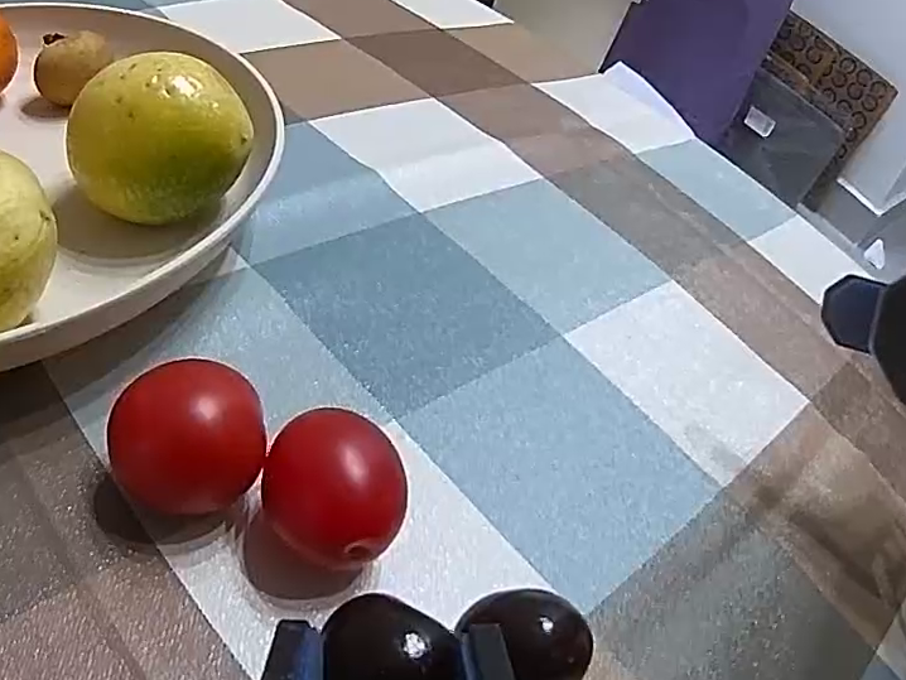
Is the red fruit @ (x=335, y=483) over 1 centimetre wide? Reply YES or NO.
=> YES.
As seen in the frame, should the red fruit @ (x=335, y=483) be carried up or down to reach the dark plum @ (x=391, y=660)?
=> Down.
